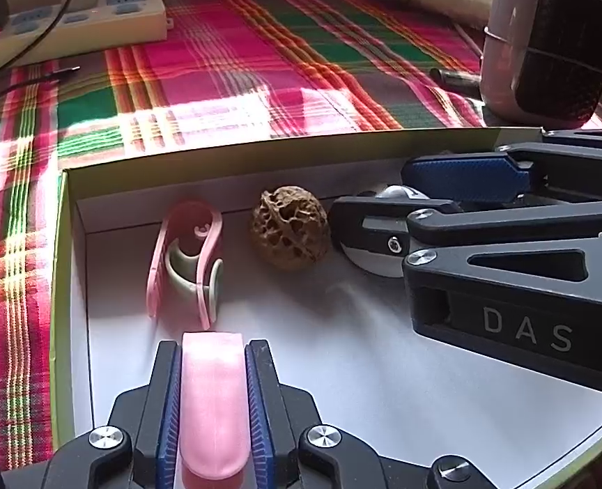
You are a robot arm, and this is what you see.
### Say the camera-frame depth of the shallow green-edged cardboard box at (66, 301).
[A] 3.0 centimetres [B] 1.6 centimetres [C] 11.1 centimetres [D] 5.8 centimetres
C

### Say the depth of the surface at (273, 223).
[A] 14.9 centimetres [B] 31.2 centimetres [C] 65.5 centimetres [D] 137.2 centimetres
A

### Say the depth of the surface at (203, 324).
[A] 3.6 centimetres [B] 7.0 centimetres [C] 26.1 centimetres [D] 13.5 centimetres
D

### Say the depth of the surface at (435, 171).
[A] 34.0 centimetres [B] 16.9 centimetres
B

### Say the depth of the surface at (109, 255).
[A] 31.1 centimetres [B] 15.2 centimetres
B

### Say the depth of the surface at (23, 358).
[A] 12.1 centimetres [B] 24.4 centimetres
A

